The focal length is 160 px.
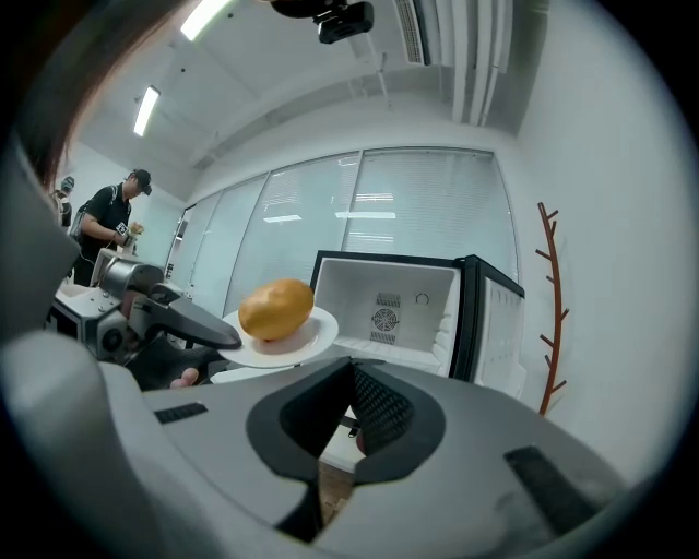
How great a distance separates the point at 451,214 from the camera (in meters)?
0.87

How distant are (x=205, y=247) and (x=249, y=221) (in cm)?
94.2

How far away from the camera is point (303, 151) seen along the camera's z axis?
1414mm

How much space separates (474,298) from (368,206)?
0.94m

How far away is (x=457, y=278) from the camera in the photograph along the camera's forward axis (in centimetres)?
34.7

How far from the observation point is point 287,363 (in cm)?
13.5

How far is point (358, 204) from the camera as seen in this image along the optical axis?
3.553ft

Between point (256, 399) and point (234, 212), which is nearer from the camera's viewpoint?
point (256, 399)

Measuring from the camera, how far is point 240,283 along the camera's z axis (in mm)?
1316

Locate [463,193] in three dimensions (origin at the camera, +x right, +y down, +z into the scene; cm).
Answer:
(72.5, -54.3, 86.4)

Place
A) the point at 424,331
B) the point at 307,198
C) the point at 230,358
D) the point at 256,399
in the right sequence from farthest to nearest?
the point at 307,198
the point at 424,331
the point at 230,358
the point at 256,399

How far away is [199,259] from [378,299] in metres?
2.45

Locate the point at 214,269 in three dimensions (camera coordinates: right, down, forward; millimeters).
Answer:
(-1515, -107, 1543)

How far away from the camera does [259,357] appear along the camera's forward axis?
0.14 metres

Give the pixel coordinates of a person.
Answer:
[109, 218]

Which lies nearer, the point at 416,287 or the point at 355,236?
the point at 416,287

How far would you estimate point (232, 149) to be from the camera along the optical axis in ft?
6.57

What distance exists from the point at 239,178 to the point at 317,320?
2.50m
